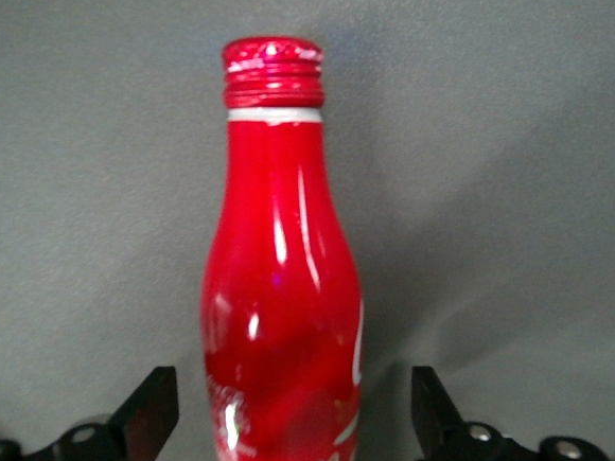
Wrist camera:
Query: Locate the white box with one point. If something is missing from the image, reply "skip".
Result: skip
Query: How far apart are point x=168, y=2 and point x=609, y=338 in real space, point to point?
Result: 0.196 metres
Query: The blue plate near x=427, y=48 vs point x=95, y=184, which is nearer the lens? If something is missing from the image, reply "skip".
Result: skip
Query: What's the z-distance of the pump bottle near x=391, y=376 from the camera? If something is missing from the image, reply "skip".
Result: skip
